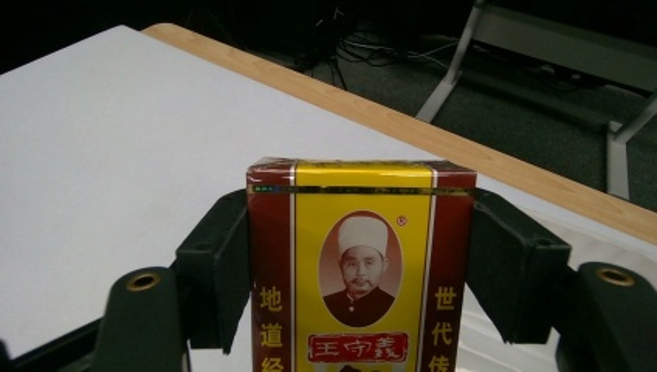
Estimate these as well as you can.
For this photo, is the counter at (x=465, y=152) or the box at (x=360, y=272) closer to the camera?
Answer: box
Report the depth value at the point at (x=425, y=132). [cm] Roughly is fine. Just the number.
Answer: 41
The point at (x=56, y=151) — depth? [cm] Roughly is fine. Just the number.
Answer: 32
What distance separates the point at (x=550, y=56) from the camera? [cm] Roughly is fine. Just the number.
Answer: 137
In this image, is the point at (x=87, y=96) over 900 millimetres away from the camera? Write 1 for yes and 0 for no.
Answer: 0
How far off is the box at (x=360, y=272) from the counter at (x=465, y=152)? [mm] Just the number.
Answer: 352
